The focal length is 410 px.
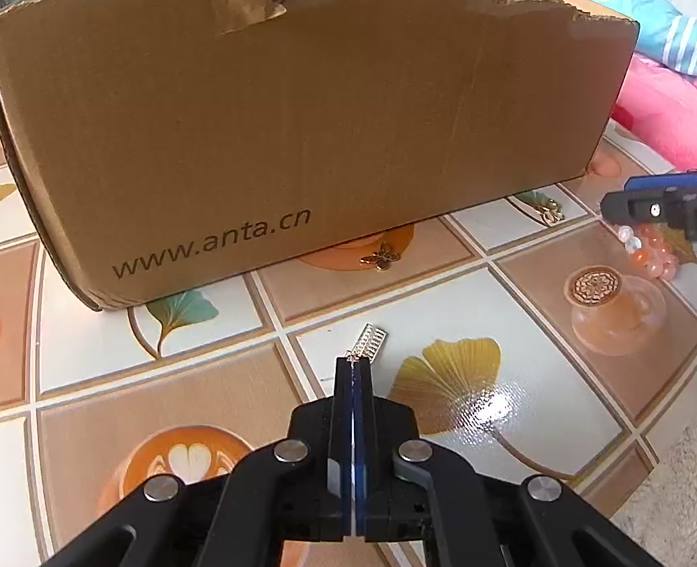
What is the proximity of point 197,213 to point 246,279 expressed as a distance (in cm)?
3.9

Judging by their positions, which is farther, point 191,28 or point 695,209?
point 695,209

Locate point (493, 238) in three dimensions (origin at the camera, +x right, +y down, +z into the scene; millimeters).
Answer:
(70, -22, 190)

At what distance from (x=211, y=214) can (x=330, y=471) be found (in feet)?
0.311

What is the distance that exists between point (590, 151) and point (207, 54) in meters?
0.237

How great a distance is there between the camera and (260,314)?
0.150 metres

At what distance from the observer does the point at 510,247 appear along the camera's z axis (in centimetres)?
18.7

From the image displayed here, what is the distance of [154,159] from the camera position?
0.109 meters

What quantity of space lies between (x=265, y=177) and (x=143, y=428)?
93 millimetres

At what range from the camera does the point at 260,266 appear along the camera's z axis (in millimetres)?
164

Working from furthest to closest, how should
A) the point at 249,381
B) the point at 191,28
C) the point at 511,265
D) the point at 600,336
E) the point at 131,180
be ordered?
the point at 511,265, the point at 600,336, the point at 249,381, the point at 131,180, the point at 191,28

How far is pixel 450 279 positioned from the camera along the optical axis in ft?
0.556

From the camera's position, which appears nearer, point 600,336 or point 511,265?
point 600,336

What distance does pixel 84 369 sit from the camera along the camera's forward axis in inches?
4.92

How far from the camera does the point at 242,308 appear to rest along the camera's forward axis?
152 millimetres

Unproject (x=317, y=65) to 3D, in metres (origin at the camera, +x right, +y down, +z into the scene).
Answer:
(-0.010, -0.065, 0.111)

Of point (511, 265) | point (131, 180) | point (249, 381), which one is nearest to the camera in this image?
point (131, 180)

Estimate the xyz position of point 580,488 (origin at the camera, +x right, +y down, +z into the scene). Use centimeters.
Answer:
(7.6, 6.9, 10.8)

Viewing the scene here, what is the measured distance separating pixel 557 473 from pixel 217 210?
0.145 meters

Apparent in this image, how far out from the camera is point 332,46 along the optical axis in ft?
0.356

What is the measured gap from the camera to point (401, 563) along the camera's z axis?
0.094 meters

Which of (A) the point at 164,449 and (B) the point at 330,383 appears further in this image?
(B) the point at 330,383
